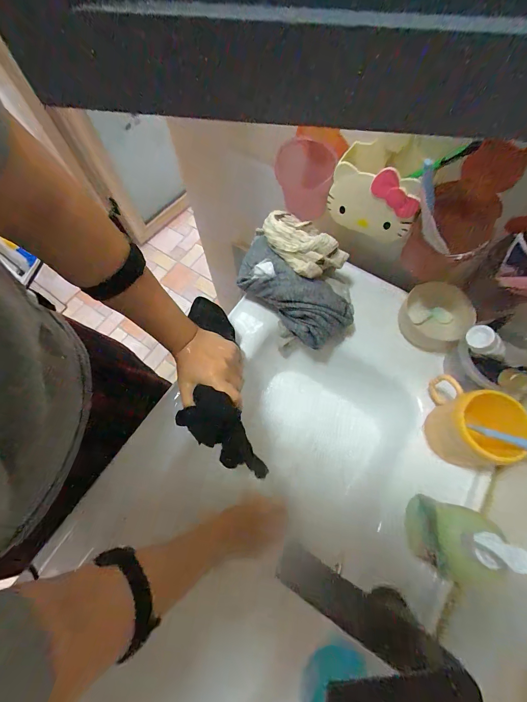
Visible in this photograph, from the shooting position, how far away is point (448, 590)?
0.367 meters

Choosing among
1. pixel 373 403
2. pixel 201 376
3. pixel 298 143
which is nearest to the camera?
pixel 201 376

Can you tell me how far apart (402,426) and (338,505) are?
0.165 metres

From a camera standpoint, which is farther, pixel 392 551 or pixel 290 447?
pixel 290 447

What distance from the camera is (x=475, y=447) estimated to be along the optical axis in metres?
0.359

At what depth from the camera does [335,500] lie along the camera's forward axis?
47.3cm

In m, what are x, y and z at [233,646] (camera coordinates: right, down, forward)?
(-0.043, 0.419, 0.419)

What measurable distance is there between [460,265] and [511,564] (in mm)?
384

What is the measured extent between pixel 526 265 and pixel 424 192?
0.576 ft

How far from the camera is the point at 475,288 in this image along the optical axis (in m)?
0.458

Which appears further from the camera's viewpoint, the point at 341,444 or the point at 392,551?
the point at 341,444

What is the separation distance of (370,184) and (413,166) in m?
0.083

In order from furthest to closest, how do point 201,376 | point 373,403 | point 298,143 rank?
1. point 373,403
2. point 298,143
3. point 201,376

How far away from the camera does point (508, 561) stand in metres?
0.240

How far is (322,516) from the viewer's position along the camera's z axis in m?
0.463

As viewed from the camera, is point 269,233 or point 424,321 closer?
point 269,233

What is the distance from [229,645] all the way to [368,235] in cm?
63.8

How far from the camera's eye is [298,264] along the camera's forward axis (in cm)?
44.8

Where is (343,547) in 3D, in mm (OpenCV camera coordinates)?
(117, 288, 432)

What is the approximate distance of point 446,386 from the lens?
45.1cm

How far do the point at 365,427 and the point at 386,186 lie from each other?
14.44 inches

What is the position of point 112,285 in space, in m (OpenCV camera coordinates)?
(-0.165, -0.072, 0.323)

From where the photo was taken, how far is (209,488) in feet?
1.560
